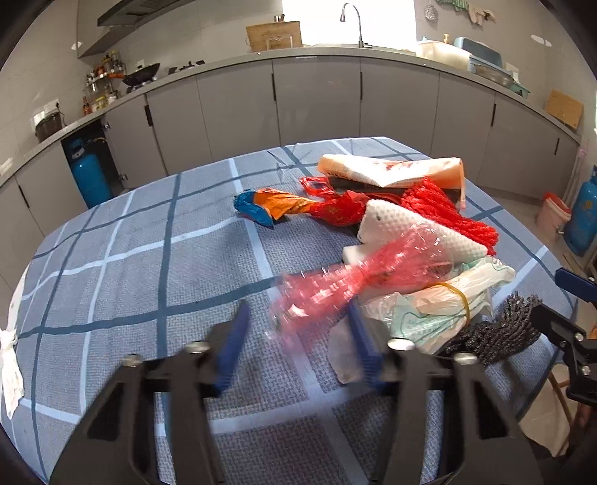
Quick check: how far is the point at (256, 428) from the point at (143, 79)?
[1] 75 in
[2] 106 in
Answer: [1]
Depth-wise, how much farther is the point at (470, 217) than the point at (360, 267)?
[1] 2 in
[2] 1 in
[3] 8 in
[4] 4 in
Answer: [4]
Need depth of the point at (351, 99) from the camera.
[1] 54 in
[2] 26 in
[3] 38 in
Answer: [3]
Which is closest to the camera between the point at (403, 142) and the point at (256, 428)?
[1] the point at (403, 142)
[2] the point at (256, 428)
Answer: [2]
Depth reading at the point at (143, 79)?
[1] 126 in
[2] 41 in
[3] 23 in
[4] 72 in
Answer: [2]
